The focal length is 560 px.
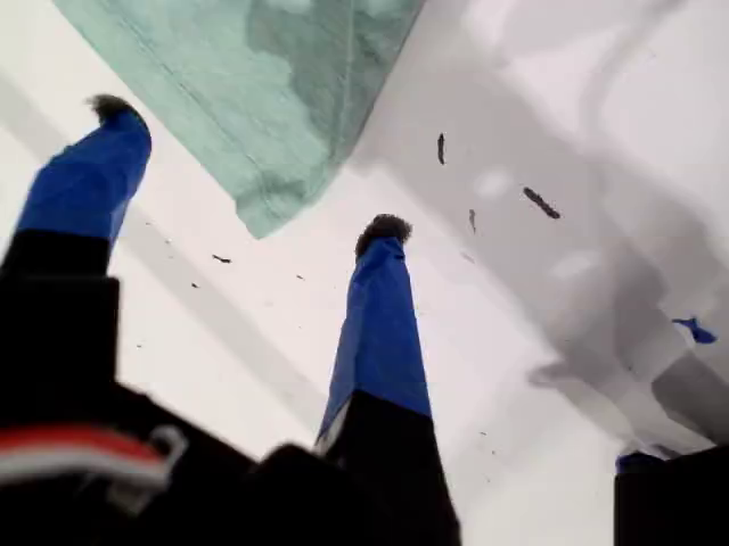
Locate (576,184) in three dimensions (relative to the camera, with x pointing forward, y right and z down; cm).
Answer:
(19.1, 7.4, -3.0)

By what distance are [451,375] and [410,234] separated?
3.09 inches

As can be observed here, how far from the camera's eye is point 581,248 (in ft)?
0.671

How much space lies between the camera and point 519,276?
8.72 inches

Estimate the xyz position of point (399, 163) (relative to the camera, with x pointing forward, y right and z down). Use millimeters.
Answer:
(213, 15, -42)

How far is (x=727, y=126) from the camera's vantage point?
16.3 centimetres

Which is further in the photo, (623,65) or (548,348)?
(548,348)

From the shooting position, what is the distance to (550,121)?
0.601ft

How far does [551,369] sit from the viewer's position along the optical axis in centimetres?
24.3

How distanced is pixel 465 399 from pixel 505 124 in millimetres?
141

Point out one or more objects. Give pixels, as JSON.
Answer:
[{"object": "shirt", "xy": [262, 80]}]

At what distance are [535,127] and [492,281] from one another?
0.219 ft

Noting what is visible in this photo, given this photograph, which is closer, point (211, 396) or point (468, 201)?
point (468, 201)

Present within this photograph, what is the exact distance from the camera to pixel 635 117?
172 millimetres

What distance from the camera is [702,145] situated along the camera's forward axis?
6.61 inches

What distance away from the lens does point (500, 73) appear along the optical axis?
0.593ft
